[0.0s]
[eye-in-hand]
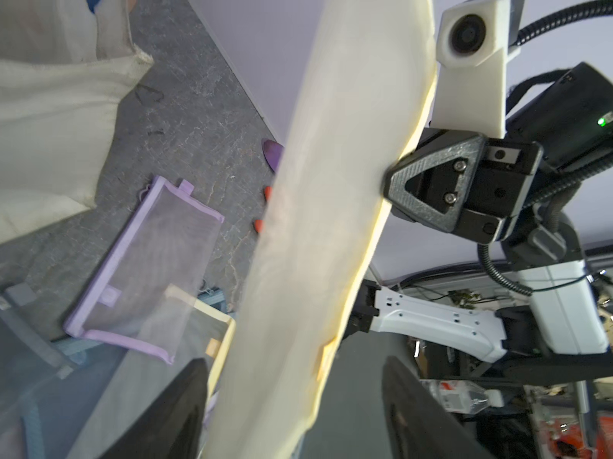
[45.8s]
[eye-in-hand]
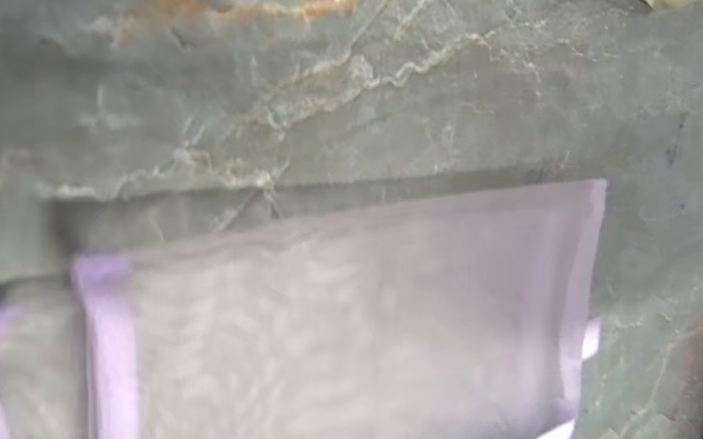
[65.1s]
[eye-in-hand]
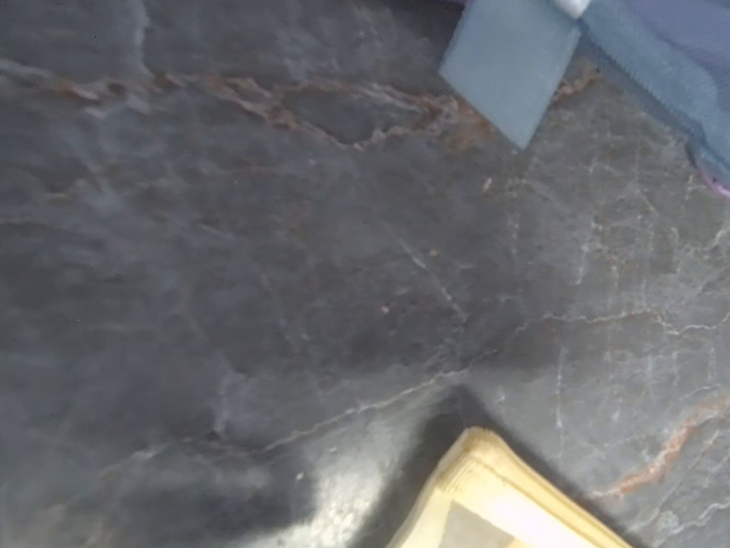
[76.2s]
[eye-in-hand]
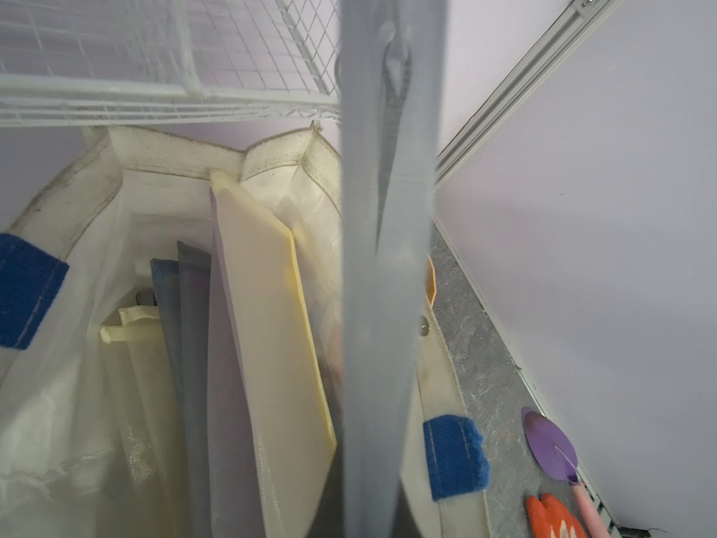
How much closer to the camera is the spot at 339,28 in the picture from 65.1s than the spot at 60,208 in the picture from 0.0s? 0.166 m
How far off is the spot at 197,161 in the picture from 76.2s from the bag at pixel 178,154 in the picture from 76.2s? 0.010 m
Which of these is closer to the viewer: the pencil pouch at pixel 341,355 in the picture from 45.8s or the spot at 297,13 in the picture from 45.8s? the spot at 297,13 in the picture from 45.8s
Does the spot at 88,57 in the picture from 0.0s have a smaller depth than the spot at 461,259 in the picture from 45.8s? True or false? true
